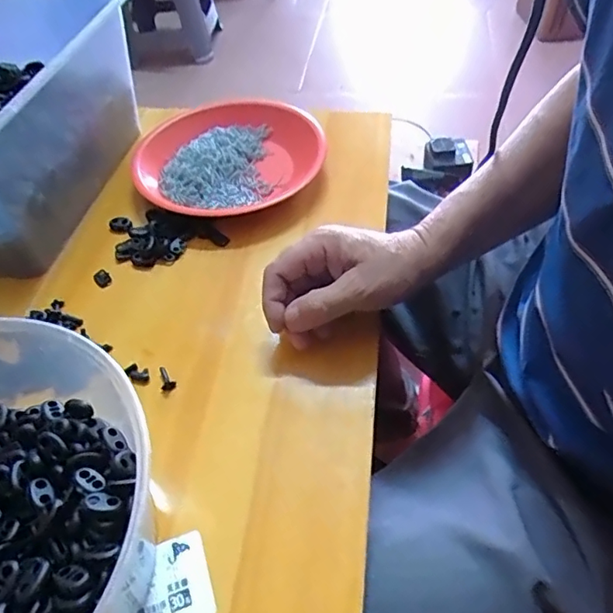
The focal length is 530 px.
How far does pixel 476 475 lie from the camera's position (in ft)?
1.33

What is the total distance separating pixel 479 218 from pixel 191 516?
30.0 centimetres

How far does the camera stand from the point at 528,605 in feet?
1.05

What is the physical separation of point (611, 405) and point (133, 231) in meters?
0.41

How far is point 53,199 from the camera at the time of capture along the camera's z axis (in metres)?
0.49

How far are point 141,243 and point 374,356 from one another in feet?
0.78

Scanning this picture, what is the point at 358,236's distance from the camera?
390 mm

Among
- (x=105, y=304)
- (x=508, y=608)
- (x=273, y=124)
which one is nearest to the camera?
(x=508, y=608)

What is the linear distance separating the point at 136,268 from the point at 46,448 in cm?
19.9

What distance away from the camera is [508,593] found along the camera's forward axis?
32.4 cm

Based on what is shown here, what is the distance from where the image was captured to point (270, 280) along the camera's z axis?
38.7 cm

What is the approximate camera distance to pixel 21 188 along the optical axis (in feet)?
1.46

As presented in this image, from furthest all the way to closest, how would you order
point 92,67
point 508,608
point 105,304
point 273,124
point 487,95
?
point 487,95, point 273,124, point 92,67, point 105,304, point 508,608

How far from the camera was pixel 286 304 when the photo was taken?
39.3 cm

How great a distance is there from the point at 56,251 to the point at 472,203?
39.2cm

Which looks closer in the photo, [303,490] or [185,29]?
[303,490]

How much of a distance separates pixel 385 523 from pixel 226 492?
11.2 cm

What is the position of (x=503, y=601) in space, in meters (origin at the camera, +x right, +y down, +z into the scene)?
(0.120, 0.179, 0.322)

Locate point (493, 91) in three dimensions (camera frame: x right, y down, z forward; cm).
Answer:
(65.5, -75.2, 185.5)

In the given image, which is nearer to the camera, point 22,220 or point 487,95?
point 22,220

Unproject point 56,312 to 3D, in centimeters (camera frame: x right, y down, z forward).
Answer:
(-20.5, 0.5, 43.5)

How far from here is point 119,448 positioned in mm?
326
